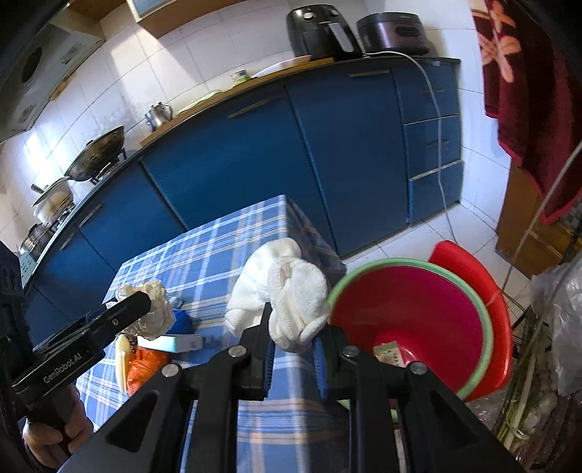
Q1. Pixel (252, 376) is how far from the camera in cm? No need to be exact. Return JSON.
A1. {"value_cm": 7}

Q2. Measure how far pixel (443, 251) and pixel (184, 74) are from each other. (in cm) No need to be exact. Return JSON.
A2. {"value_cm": 119}

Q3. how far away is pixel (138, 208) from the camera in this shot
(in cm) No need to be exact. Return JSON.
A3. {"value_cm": 58}

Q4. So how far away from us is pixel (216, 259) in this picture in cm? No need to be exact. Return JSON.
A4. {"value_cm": 38}

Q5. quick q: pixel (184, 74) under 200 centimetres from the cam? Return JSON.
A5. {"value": true}

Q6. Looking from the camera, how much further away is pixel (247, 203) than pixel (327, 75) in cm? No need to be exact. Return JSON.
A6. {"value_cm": 20}

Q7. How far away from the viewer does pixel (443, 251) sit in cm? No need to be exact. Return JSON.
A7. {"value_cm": 32}

